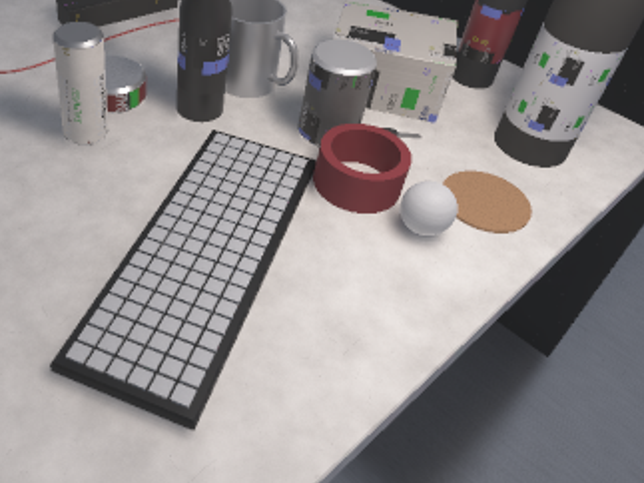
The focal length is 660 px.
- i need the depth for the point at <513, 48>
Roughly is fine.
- 49 in
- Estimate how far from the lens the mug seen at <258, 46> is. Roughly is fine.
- 32 in
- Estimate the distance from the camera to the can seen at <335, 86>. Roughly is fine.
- 29 in
